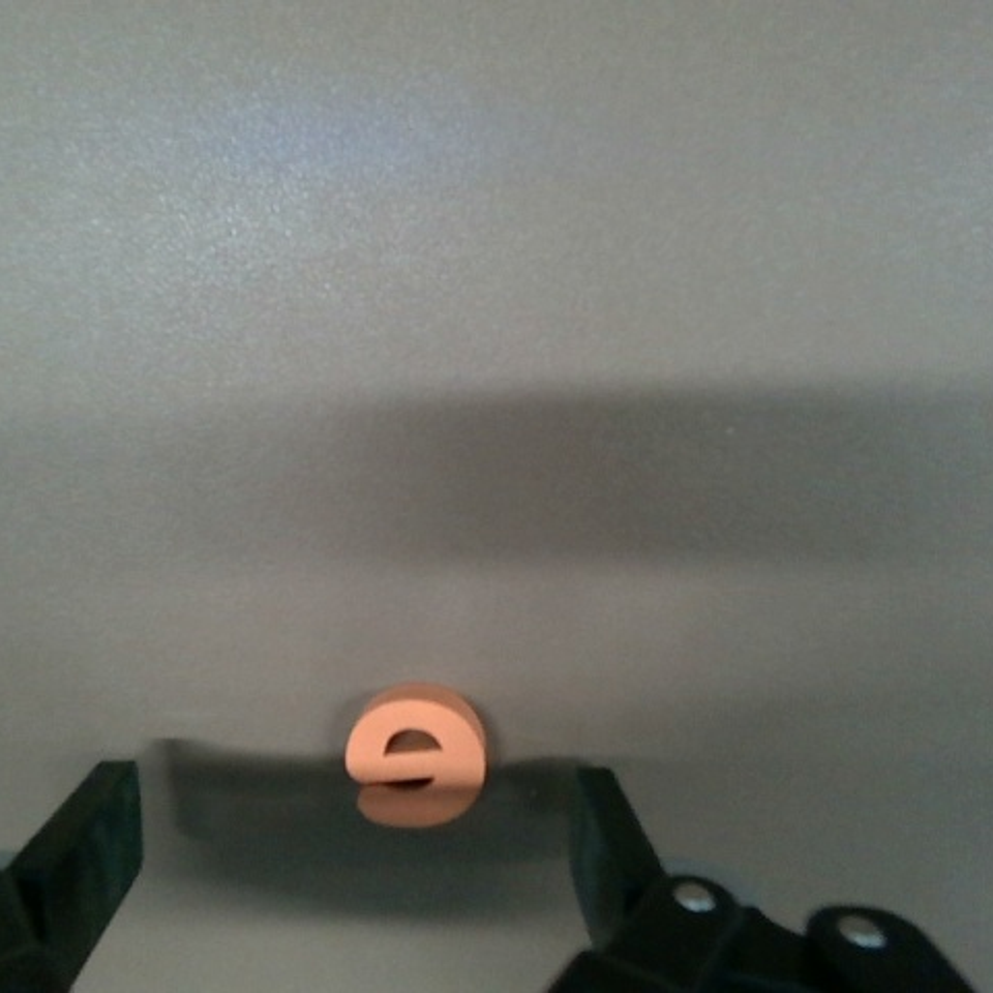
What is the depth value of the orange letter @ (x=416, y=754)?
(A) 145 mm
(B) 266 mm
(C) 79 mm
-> A
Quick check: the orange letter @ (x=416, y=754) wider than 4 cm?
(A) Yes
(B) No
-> B
